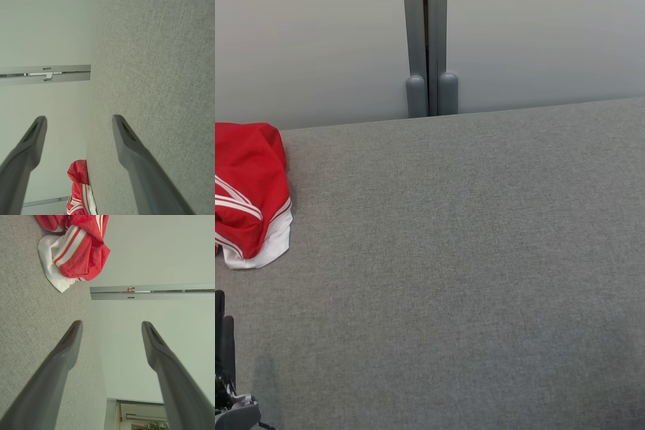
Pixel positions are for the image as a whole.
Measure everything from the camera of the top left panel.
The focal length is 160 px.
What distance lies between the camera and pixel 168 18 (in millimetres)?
153

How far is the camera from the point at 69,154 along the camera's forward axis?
3.289ft

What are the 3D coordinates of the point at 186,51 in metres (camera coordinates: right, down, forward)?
(0.061, -0.044, 0.141)

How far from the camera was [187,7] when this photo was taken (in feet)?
0.444

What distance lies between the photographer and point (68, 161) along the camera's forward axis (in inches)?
40.64

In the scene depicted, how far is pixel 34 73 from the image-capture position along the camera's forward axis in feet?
2.248

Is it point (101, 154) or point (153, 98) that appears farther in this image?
point (101, 154)

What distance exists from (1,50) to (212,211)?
29.54 inches

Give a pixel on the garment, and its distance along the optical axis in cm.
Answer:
(80, 196), 48.7 cm

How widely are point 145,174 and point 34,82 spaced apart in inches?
28.81

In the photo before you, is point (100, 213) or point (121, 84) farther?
point (100, 213)

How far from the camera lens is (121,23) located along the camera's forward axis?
230 millimetres

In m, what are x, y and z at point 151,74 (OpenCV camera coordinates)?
(0.044, -0.033, 0.180)

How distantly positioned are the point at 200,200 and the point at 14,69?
73.3 centimetres

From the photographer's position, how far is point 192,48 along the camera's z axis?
0.446ft

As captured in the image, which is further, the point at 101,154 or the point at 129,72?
the point at 101,154

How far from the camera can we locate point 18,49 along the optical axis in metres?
0.615
